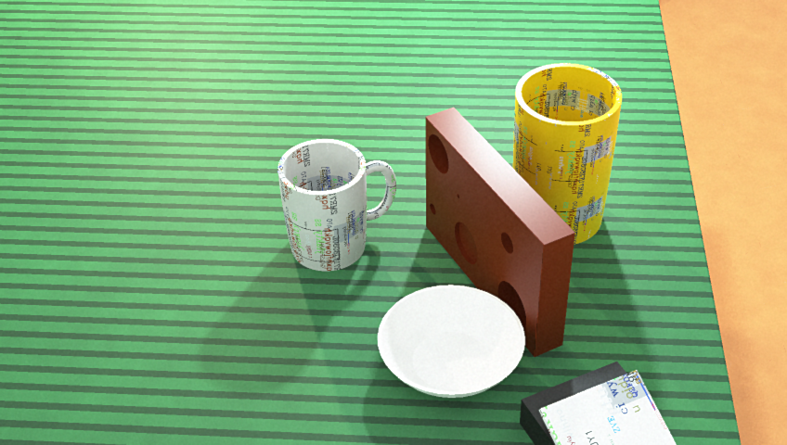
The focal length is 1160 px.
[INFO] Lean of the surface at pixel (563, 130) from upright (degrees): 0°
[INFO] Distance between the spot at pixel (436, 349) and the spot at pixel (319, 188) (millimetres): 208 mm
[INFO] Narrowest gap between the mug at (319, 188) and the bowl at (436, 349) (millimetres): 89 mm
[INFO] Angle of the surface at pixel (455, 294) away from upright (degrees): 28°
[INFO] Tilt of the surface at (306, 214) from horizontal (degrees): 89°
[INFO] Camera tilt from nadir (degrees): 48°
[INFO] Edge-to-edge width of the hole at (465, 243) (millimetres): 41 mm
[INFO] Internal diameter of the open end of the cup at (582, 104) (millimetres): 86 mm
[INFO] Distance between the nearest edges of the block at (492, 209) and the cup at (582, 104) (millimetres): 44 mm
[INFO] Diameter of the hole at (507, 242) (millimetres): 20 mm
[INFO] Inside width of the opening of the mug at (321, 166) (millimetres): 71 mm
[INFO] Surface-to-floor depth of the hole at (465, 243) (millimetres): 5 mm
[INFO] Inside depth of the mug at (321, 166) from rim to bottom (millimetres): 92 mm
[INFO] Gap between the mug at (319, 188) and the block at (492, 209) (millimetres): 28 mm
